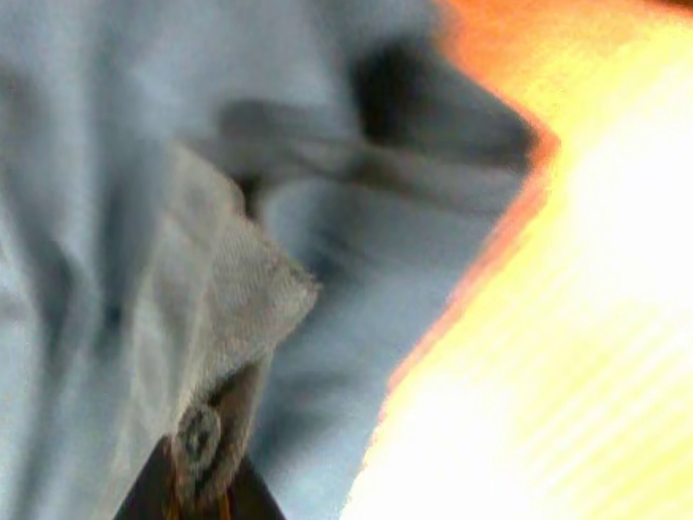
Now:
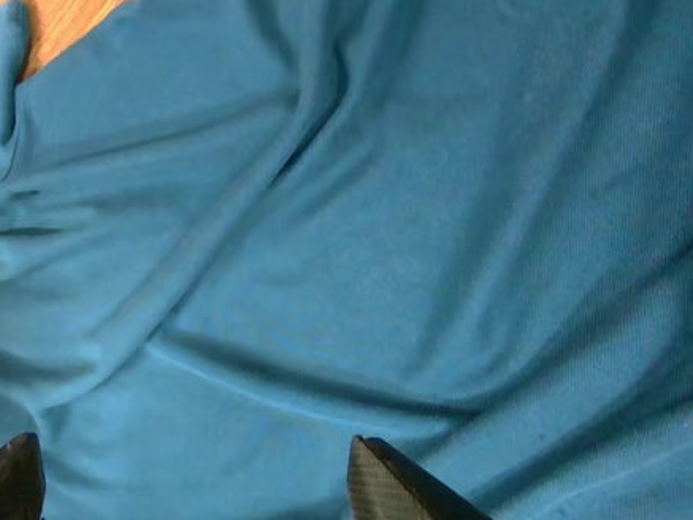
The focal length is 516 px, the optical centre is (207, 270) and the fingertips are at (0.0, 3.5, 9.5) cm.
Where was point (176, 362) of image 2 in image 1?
out of view
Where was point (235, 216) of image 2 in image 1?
[24, 440]
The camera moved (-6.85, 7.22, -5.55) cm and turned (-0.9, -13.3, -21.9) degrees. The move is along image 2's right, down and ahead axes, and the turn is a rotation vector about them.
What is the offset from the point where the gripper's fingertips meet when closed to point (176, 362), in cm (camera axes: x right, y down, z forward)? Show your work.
Match in image 1: out of view, so can't triangulate
Depth by eye: about 33.9 cm
Right of the camera = (x - centre x) * depth / focal length = (176 - 207) * 33.9 / 516 = -2.0 cm
Down from the camera = (y - centre y) * depth / focal length = (362 - 270) * 33.9 / 516 = 6.0 cm
Offset = (right, down, depth) - fingertips = (-2.0, 6.0, 33.9) - (0.0, 3.5, 9.5) = (-2.0, 2.5, 24.4) cm
Between the fingers? no
